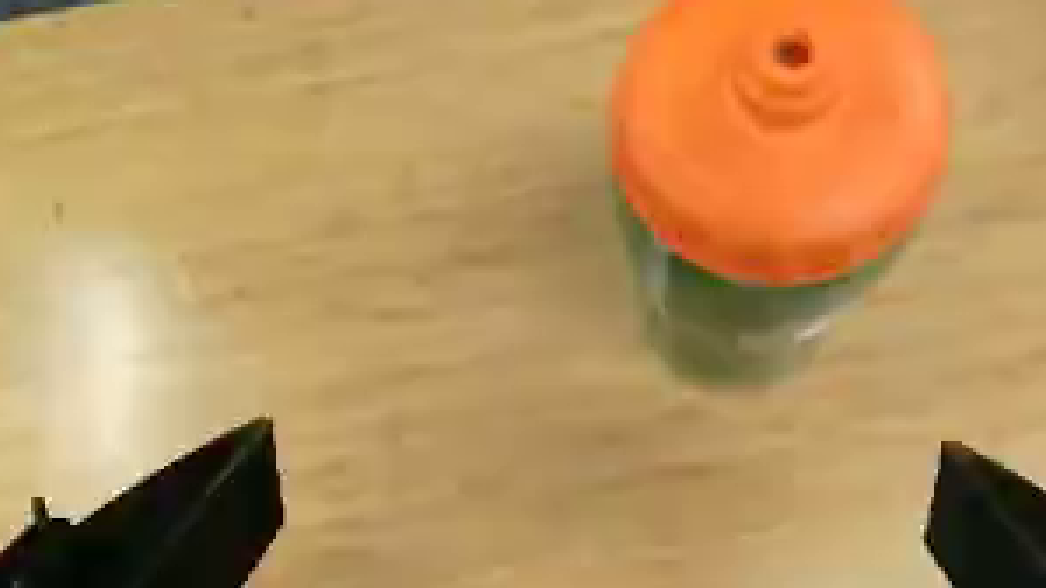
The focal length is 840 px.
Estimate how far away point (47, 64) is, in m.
0.438
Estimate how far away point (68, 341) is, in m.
0.395
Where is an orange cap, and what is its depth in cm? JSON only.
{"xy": [774, 106], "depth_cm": 16.2}
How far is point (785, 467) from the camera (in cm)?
34.9
